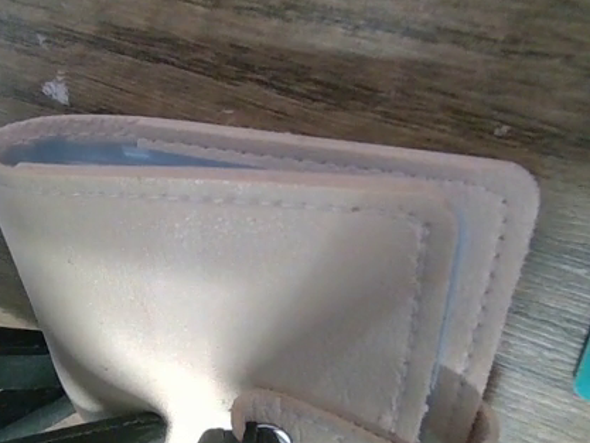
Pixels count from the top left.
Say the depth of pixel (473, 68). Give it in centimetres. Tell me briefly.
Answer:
Relative to the camera, pixel (473, 68) sits at a depth of 6.6 centimetres.
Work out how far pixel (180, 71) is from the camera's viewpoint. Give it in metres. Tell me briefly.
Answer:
From the viewpoint of this photo, pixel (180, 71) is 0.078 metres away.
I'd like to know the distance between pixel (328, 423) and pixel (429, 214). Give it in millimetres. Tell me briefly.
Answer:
A string stretched from pixel (328, 423) to pixel (429, 214) would measure 39 millimetres.
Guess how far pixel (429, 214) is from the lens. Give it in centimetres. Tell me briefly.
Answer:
From the viewpoint of this photo, pixel (429, 214) is 6.4 centimetres away.
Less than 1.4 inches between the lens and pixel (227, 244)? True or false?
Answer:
false
